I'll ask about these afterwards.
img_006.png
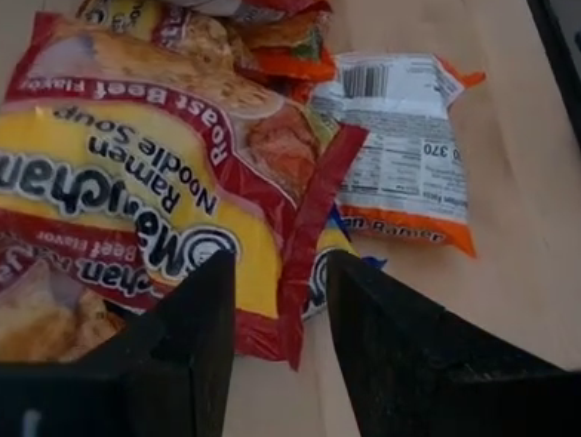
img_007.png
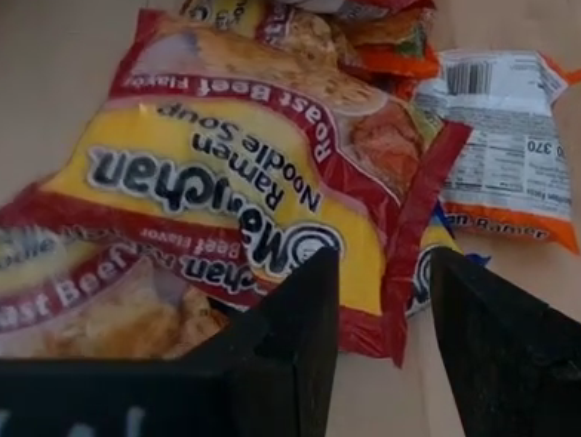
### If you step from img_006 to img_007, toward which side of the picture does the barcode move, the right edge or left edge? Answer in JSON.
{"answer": "right edge"}

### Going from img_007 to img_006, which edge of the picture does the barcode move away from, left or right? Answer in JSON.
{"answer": "right"}

